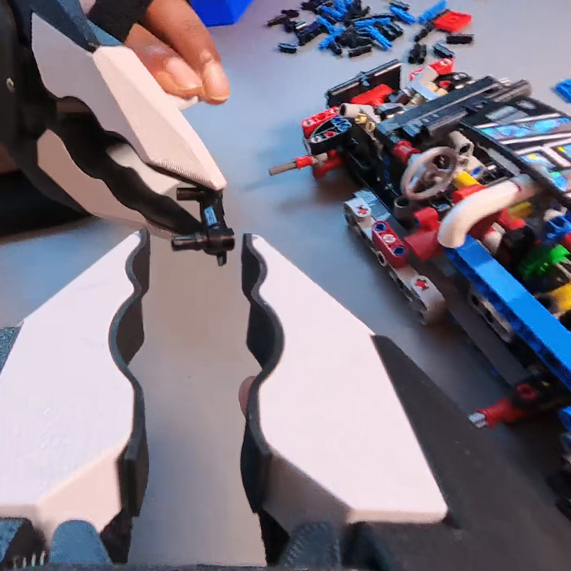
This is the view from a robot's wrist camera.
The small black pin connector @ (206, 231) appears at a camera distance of 14.3 centimetres.
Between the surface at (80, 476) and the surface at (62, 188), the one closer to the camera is the surface at (80, 476).
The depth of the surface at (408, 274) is 21.3 centimetres.
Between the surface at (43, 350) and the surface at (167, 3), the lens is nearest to the surface at (43, 350).
